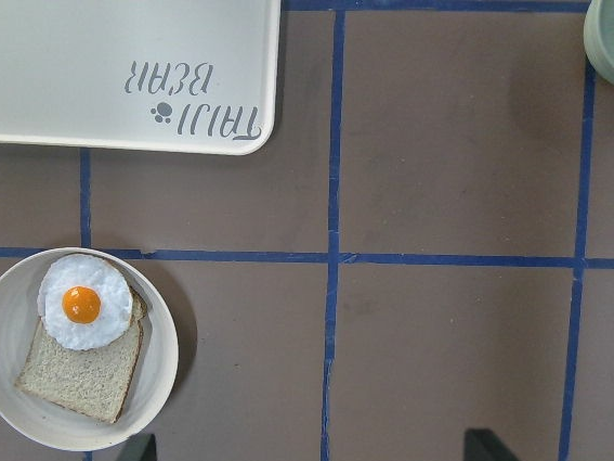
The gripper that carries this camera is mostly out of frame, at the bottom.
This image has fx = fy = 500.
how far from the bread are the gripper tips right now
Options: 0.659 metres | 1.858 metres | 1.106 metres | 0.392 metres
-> 0.392 metres
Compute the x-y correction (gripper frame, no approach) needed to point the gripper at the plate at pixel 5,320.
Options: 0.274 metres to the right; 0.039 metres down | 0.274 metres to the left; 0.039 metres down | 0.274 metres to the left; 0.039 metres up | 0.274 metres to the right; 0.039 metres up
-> 0.274 metres to the left; 0.039 metres down
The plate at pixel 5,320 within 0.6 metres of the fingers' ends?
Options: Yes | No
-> Yes
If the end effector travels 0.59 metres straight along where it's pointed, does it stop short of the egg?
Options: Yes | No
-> No
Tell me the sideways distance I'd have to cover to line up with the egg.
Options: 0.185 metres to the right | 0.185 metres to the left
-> 0.185 metres to the left
